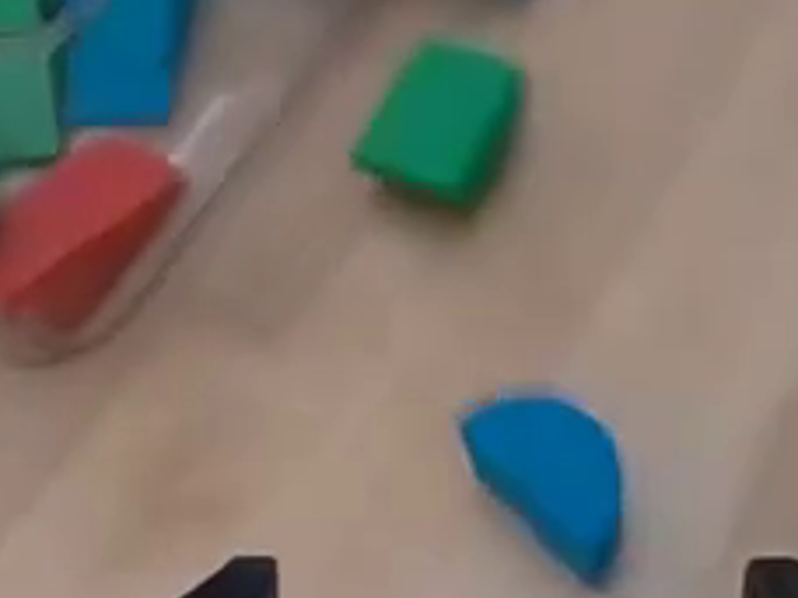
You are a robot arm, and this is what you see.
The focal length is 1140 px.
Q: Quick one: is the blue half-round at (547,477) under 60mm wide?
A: Yes
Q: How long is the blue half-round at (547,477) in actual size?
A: ~0.038m
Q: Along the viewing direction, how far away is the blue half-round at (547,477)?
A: ~0.222m
